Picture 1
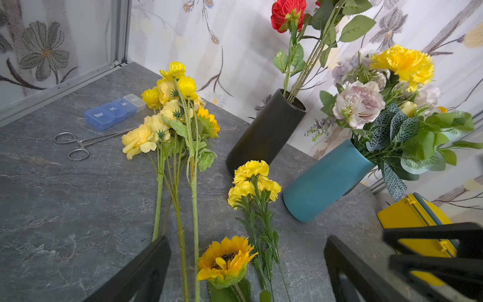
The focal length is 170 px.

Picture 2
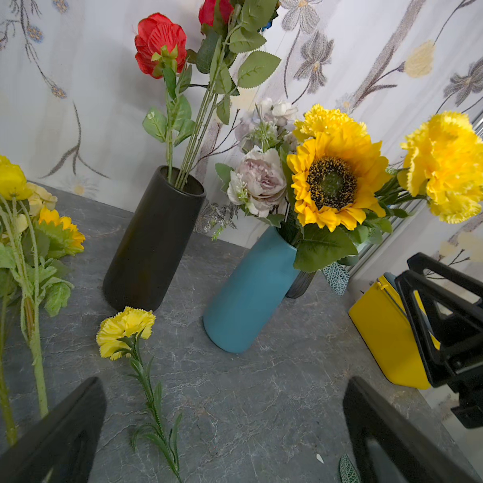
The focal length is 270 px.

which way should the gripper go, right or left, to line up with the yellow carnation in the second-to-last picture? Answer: Right.
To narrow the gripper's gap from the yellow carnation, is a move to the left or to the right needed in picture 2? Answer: Right.
